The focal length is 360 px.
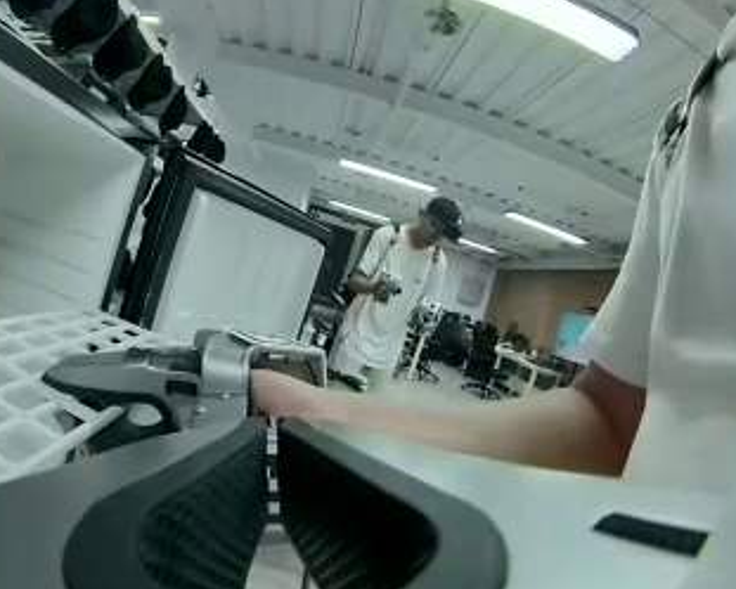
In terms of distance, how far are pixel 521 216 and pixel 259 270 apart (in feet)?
14.912

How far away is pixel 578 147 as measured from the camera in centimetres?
317.3

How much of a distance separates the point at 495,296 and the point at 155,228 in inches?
216.96

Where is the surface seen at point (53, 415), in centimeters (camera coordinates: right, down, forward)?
(-18.4, 8.1, 16.0)

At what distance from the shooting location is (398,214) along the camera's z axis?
4529mm

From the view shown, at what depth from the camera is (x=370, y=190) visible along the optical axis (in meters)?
4.279

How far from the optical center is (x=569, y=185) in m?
3.831

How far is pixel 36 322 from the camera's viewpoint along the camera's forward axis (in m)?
0.227

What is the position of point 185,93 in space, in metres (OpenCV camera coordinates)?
(-0.854, -0.994, 1.422)

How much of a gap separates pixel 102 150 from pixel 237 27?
2.973 m

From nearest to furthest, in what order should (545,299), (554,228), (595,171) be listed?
(595,171)
(554,228)
(545,299)

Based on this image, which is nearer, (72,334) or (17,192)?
(72,334)

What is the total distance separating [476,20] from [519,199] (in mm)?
3035

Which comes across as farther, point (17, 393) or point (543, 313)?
point (543, 313)

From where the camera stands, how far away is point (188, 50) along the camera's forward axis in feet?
7.677

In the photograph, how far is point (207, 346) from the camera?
0.199m

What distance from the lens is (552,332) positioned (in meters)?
5.060

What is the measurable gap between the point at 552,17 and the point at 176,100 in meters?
1.790

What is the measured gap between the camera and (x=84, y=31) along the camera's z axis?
2.070ft

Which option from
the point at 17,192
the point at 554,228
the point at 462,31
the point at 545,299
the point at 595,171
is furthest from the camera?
the point at 545,299

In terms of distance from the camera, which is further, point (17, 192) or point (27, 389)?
point (17, 192)

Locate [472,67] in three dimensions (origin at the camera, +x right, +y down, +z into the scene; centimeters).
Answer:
(85.1, -164.4, 240.7)

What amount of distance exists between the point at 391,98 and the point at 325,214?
1934mm
